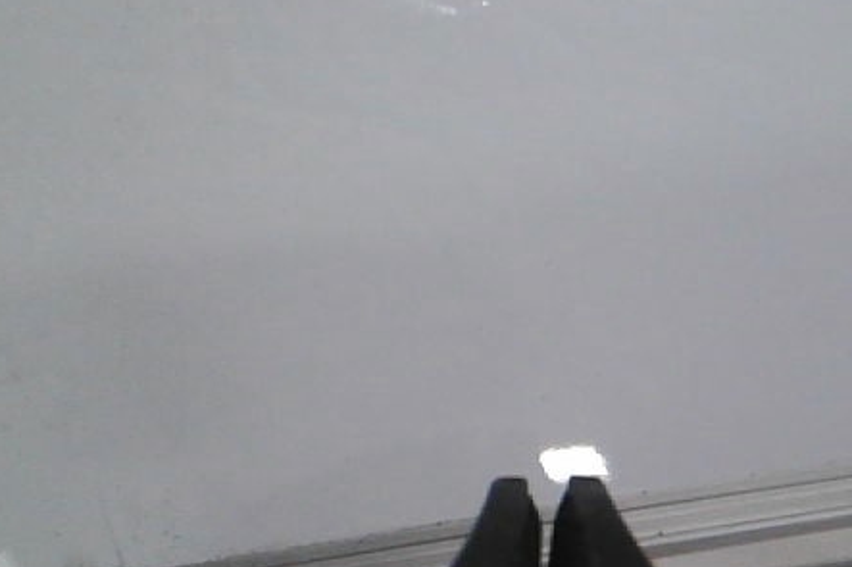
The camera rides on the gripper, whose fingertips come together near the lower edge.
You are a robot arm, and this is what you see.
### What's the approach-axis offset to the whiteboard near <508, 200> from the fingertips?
7.2 cm

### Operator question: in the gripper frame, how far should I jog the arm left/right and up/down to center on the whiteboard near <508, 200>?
left 0.5 cm, up 2.4 cm

